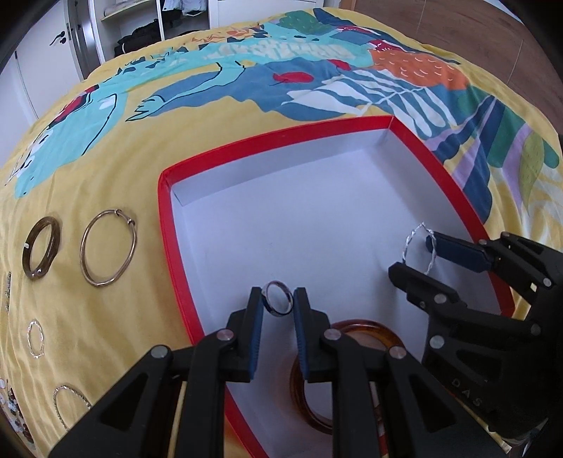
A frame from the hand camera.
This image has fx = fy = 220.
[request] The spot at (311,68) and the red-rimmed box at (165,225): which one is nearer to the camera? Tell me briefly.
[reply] the red-rimmed box at (165,225)
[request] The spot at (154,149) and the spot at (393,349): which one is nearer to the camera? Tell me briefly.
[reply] the spot at (393,349)
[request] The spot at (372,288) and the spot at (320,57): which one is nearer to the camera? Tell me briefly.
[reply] the spot at (372,288)
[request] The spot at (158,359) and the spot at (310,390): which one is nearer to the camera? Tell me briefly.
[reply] the spot at (158,359)
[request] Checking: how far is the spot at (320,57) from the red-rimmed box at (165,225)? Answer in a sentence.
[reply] I'd say 460 mm.
